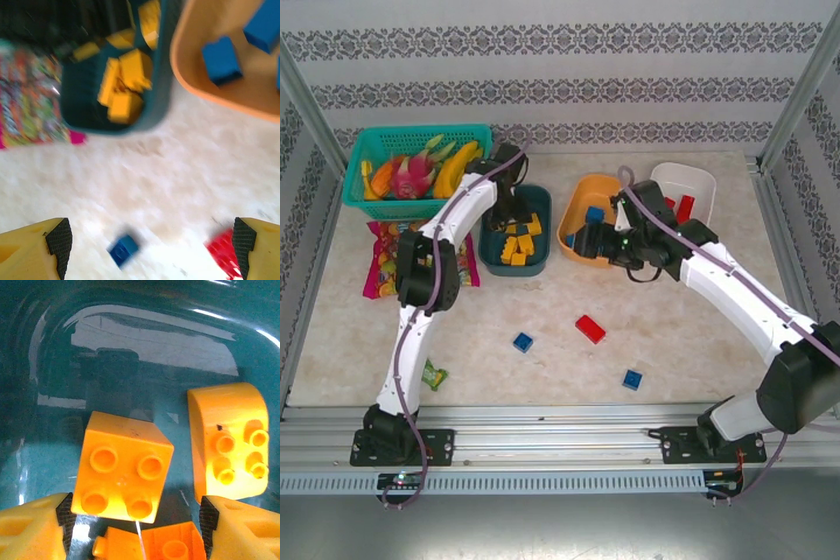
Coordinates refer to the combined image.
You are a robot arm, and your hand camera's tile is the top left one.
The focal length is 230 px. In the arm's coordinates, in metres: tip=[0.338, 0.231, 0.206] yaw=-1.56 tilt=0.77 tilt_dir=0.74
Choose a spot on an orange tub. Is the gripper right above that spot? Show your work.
Orange tub: pixel (244, 108)
Going straight down, the gripper lands at: (245, 188)
Offset right in the image ≈ 0.015 m
Offset up in the image ≈ 0.074 m
Image right, in the arm's axes = (cos(yaw), sin(yaw)) = (cos(-1.56), sin(-1.56)) = (0.011, -1.000)
Image up, in the arm's axes = (-sin(yaw), cos(yaw)) = (1.000, 0.011)
Move = offset right × image right + offset up × image up = 0.015 × (0.011, -1.000) + 0.074 × (1.000, 0.011) = (0.074, -0.014) m
Goal = tip + move = (0.338, 0.231) + (0.074, -0.014) = (0.412, 0.217) m
Distance to move = √(0.074² + (-0.014)²) = 0.075 m
Lined up (within 0.02 m)? 0.075 ≥ 0.02, so no
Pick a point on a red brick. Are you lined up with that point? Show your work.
Red brick: pixel (224, 256)
Going straight down, the gripper lands at: (245, 188)
Offset right in the image ≈ -0.020 m
Offset up in the image ≈ -0.074 m
Image right, in the arm's axes = (cos(yaw), sin(yaw)) = (cos(-1.56), sin(-1.56)) = (0.011, -1.000)
Image up, in the arm's axes = (-sin(yaw), cos(yaw)) = (1.000, 0.011)
Move = offset right × image right + offset up × image up = -0.020 × (0.011, -1.000) + (-0.074) × (1.000, 0.011) = (-0.074, 0.019) m
Goal = tip + move = (0.338, 0.231) + (-0.074, 0.019) = (0.264, 0.250) m
Distance to move = √((-0.074)² + 0.019²) = 0.076 m
Lined up (within 0.02 m)? 0.076 ≥ 0.02, so no
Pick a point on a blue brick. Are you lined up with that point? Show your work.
Blue brick: pixel (123, 249)
Going straight down, the gripper lands at: (245, 188)
Offset right in the image ≈ -0.156 m
Offset up in the image ≈ -0.090 m
Image right, in the arm's axes = (cos(yaw), sin(yaw)) = (cos(-1.56), sin(-1.56)) = (0.011, -1.000)
Image up, in the arm's axes = (-sin(yaw), cos(yaw)) = (1.000, 0.011)
Move = offset right × image right + offset up × image up = -0.156 × (0.011, -1.000) + (-0.090) × (1.000, 0.011) = (-0.092, 0.155) m
Goal = tip + move = (0.338, 0.231) + (-0.092, 0.155) = (0.246, 0.386) m
Distance to move = √((-0.092)² + 0.155²) = 0.180 m
Lined up (within 0.02 m)? 0.180 ≥ 0.02, so no
